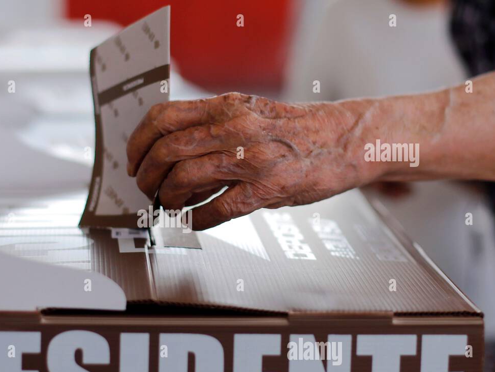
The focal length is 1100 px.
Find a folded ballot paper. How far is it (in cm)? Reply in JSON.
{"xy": [122, 112], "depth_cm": 55.1}
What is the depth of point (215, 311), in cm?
48.0
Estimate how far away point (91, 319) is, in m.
0.474
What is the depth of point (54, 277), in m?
0.479
